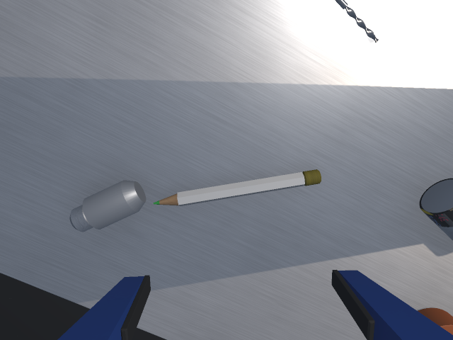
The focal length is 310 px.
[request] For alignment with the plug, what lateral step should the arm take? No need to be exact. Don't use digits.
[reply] Left by eight centimetres
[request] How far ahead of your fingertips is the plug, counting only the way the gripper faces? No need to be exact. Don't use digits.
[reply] Nine centimetres
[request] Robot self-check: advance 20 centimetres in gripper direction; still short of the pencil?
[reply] Nope
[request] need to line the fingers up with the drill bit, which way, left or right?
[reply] Right
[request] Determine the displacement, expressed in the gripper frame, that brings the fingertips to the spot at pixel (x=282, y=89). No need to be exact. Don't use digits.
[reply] Right by four centimetres, up by eight centimetres and forward by eleven centimetres
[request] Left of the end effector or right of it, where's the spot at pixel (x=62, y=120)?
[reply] Left
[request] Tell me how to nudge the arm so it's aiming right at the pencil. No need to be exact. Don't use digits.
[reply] Right by one centimetre and up by one centimetre
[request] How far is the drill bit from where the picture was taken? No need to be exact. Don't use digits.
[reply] Twenty centimetres
